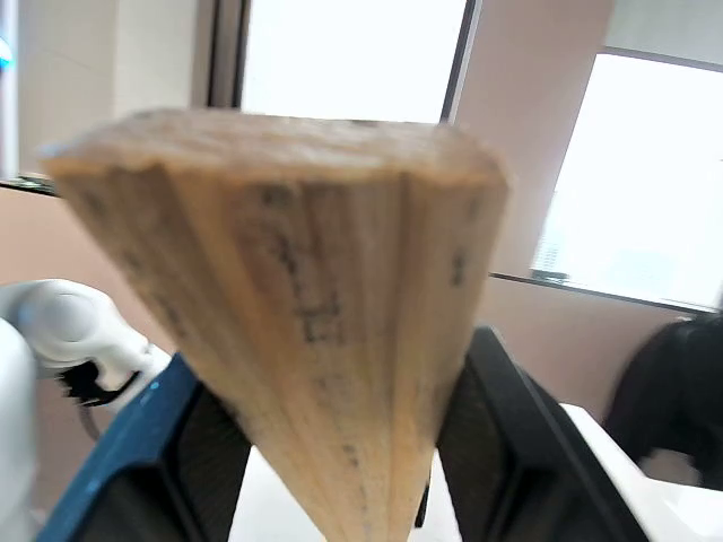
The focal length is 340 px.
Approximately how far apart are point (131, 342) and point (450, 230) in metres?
0.349

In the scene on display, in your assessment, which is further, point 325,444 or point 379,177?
point 325,444

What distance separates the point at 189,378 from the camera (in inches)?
2.48

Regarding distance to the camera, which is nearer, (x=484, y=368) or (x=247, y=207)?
(x=247, y=207)

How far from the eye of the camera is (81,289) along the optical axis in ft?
0.932

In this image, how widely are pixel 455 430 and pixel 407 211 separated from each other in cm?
4.7

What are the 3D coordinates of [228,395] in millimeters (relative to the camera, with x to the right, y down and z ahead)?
(-23, 19, 63)

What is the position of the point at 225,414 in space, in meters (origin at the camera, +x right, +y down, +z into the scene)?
(-0.024, 0.024, 0.066)

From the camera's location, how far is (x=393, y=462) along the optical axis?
0.256 ft

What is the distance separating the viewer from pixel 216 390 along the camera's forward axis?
0.206 feet

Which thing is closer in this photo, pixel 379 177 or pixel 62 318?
pixel 379 177

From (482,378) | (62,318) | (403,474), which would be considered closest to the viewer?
(482,378)

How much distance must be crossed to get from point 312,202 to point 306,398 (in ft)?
0.119

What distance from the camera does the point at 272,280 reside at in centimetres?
4.9

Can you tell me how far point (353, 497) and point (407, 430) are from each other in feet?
0.102

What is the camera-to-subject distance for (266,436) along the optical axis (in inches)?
2.78

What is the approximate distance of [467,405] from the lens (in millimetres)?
64

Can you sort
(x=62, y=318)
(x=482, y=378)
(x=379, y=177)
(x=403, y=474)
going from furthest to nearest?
1. (x=62, y=318)
2. (x=403, y=474)
3. (x=482, y=378)
4. (x=379, y=177)

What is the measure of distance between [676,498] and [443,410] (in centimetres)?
85.0

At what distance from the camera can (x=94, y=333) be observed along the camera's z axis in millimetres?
284

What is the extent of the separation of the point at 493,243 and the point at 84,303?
333mm

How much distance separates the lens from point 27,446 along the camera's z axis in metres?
0.240

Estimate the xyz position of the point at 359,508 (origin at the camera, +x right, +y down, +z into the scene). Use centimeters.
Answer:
(0.2, 5.8, 9.2)
